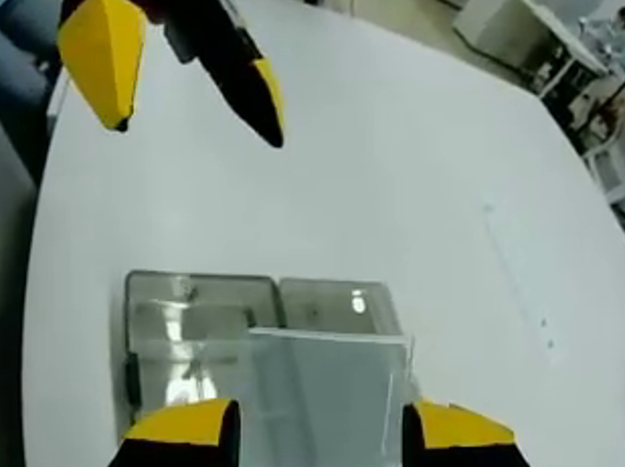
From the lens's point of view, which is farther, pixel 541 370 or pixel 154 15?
pixel 541 370

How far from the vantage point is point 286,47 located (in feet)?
2.077

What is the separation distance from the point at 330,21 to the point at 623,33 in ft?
12.217

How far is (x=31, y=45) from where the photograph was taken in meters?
0.838

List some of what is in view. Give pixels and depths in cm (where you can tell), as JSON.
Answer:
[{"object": "divider", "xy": [330, 366]}, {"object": "box", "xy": [179, 314], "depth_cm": 32.7}]

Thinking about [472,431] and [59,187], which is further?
[59,187]

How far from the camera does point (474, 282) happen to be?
0.511 m

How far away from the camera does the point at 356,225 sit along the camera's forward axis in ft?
1.559

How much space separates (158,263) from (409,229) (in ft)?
0.982

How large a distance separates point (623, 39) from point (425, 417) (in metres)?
4.297

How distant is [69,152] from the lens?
1.185ft

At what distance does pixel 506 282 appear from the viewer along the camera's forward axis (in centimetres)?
54.1

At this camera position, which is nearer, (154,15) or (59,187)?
(154,15)

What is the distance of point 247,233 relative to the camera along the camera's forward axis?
40.5 centimetres

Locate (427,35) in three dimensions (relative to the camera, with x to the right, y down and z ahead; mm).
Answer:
(959, -1646, 3203)

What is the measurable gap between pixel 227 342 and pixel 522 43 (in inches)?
168.49

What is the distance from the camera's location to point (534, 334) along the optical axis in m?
0.509

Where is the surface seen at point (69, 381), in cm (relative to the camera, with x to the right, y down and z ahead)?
(-17.4, 10.8, 25.9)
